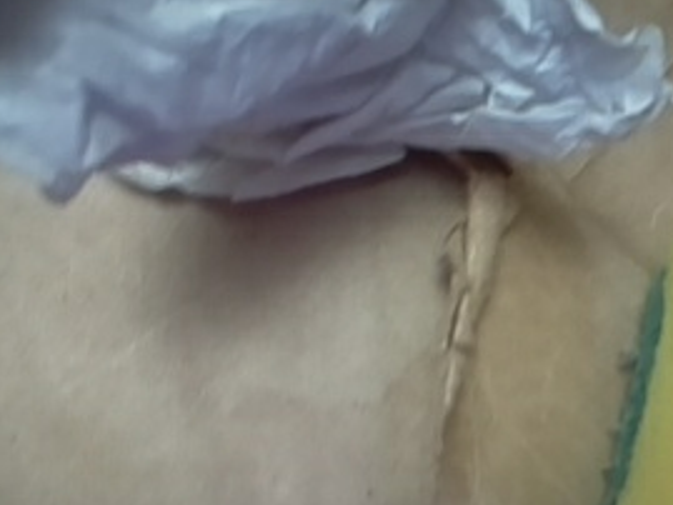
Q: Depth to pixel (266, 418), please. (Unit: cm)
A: 8.7 cm
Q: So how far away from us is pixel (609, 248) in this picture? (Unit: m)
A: 0.094 m
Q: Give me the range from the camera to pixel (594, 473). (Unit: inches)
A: 3.4 in
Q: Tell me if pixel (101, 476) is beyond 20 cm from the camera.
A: no
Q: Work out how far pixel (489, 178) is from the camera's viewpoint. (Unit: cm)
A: 9.1 cm
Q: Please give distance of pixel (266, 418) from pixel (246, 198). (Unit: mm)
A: 24 mm
